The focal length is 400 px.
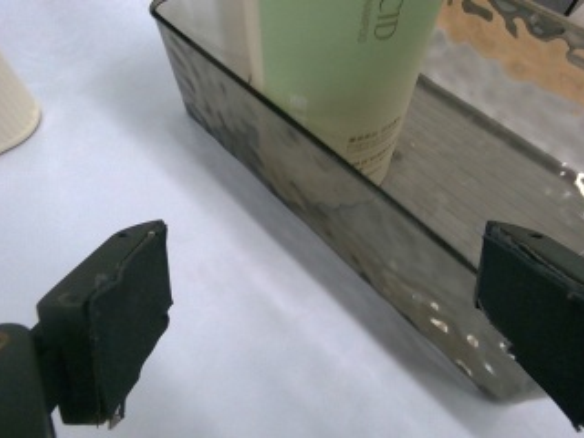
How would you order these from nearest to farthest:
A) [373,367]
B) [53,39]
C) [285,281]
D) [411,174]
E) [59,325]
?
1. [59,325]
2. [373,367]
3. [285,281]
4. [411,174]
5. [53,39]

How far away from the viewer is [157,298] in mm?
89

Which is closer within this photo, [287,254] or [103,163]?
[287,254]

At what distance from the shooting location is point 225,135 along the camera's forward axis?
0.241 meters

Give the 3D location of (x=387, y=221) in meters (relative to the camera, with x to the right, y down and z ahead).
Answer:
(0.037, 0.001, 0.155)

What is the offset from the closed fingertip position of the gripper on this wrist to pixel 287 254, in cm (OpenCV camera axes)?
(-1.0, 1.3, 10.7)

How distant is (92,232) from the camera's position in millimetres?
228

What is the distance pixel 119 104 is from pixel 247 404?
0.718 ft

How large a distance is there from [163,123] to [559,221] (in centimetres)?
25.4

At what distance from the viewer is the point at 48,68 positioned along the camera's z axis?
11.84 inches

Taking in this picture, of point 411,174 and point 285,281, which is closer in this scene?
point 285,281

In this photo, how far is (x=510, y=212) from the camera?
231 mm

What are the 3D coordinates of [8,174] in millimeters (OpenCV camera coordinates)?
(-182, -29, 251)

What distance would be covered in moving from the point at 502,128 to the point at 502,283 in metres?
0.212

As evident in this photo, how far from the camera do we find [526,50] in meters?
0.223

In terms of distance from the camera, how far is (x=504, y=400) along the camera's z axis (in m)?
0.178

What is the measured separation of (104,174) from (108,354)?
0.678 feet

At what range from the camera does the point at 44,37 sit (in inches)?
12.60

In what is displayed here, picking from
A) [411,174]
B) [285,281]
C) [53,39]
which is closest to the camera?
[285,281]

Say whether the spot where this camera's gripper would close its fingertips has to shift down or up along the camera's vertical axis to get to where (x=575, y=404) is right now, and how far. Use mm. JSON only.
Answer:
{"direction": "down", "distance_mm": 26}

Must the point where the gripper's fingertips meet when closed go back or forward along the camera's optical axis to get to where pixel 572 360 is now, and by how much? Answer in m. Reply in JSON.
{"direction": "back", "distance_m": 0.044}

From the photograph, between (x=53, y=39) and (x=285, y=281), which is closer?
(x=285, y=281)

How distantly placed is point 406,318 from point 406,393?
3.5 cm

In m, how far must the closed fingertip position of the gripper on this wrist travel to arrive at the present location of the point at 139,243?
0.049

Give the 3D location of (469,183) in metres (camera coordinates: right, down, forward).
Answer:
(0.108, -0.022, 0.241)

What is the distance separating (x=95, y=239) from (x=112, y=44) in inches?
7.01

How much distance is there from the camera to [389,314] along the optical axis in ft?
0.662
